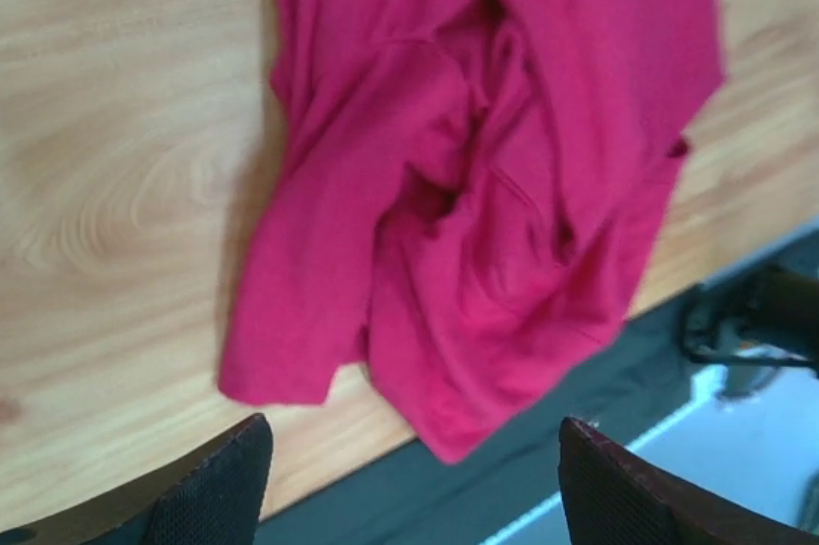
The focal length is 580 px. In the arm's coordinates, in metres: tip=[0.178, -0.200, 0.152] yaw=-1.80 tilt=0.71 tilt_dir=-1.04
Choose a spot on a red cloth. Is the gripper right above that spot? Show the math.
Red cloth: at (455, 236)
Spot straight below the gripper: (256, 301)
Offset right in the image: about 0.085 m
Offset up in the image: about 0.024 m
Image right, in the arm's axes = (cos(yaw), sin(yaw)) = (cos(-1.80), sin(-1.80)) = (-0.227, -0.974)
Image up, in the arm's axes = (-sin(yaw), cos(yaw)) = (0.974, -0.227)
Move = offset right * image right + offset up * image up = 0.085 * (-0.227, -0.974) + 0.024 * (0.974, -0.227) = (0.004, -0.088) m
New position = tip + move = (0.178, -0.200) + (0.004, -0.088) = (0.182, -0.288) m
Length of the move = sqrt(0.004^2 + (-0.088)^2) = 0.088 m
Lined up (within 0.02 m)? 0.088 >= 0.02, so no
